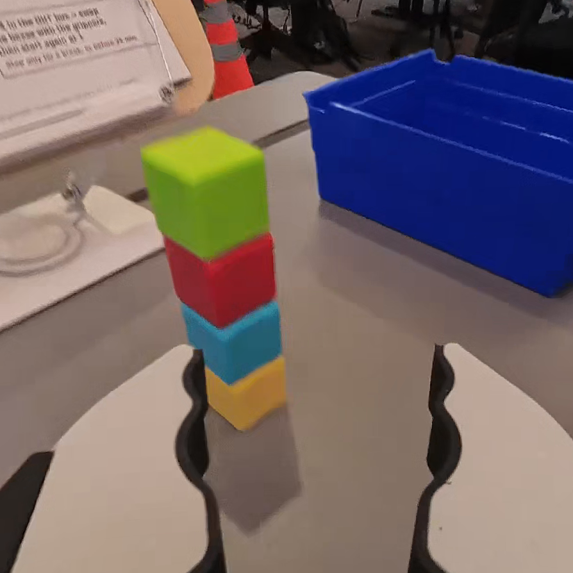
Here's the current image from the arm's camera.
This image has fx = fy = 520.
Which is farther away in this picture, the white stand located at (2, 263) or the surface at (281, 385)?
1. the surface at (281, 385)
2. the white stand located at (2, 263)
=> 2. the white stand located at (2, 263)
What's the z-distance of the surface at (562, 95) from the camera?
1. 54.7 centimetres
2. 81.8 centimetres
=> 1. 54.7 centimetres
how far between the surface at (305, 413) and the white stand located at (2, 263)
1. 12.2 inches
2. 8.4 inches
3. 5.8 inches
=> 1. 12.2 inches
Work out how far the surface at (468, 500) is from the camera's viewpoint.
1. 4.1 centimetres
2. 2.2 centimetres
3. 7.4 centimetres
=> 3. 7.4 centimetres
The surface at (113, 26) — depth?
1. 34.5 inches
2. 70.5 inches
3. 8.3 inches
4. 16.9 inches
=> 4. 16.9 inches
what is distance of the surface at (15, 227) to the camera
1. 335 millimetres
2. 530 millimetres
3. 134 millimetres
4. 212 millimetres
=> 2. 530 millimetres
